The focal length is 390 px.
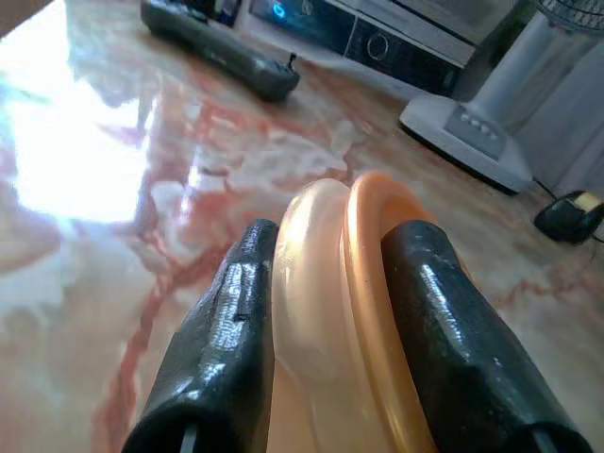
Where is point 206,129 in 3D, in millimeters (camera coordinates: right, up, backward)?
(-75, 72, -294)

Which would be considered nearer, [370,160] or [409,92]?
[370,160]

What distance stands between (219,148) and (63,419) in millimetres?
199

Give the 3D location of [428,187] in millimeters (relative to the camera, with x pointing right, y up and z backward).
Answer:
(135, 38, -406)

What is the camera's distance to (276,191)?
0.880 feet

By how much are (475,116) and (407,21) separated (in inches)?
9.73

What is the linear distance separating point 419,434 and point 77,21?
1.413 feet

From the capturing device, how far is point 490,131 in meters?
0.525

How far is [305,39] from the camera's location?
0.649m

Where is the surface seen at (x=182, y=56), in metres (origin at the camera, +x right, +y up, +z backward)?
(-0.124, 0.172, -0.390)

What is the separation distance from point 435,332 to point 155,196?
0.187m

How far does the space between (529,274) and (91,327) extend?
0.363 m

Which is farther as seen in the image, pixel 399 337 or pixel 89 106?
pixel 89 106

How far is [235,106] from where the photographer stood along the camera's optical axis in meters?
0.350

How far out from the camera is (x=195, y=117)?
0.301m

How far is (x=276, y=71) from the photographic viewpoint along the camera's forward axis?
37.6cm

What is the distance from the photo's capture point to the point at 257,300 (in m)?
0.069

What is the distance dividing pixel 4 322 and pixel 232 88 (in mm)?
302

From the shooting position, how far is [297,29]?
0.642 m

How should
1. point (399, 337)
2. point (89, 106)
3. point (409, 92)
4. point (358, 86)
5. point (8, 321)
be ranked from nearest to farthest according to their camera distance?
point (399, 337), point (8, 321), point (89, 106), point (358, 86), point (409, 92)

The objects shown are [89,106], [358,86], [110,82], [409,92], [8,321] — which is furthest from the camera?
[409,92]

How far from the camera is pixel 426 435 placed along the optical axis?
0.060 meters

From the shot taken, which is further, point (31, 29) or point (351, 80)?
point (351, 80)
